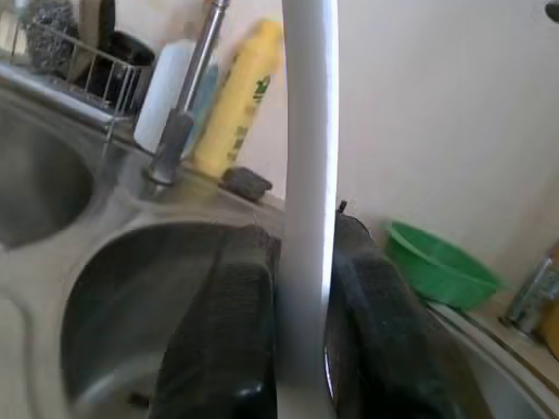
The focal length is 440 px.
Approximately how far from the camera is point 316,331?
0.074 meters

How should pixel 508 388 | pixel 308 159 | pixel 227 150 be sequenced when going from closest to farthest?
pixel 308 159, pixel 508 388, pixel 227 150

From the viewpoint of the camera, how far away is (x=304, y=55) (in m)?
0.072

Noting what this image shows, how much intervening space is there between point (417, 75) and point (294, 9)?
1.646 feet

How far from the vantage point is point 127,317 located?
0.339m

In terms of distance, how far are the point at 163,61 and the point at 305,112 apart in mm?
449

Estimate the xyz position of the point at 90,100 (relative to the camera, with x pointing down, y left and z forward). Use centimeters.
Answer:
(-12.4, 21.5, 49.0)

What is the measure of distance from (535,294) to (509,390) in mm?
148

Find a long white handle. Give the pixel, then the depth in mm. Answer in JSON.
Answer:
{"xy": [306, 115], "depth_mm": 73}

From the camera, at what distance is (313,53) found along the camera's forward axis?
0.236 feet

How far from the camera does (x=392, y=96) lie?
0.537 meters

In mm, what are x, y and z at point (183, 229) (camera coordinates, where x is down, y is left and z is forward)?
(19, 89, 405)

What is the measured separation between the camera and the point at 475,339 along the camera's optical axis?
1.490ft

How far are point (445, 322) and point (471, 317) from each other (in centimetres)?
5.9

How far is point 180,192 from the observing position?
1.506 feet

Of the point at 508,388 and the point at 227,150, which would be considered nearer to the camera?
the point at 508,388

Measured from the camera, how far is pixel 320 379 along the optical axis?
0.246ft

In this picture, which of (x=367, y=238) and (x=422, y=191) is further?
(x=422, y=191)

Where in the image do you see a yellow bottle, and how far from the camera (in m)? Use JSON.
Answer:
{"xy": [237, 88], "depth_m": 0.491}
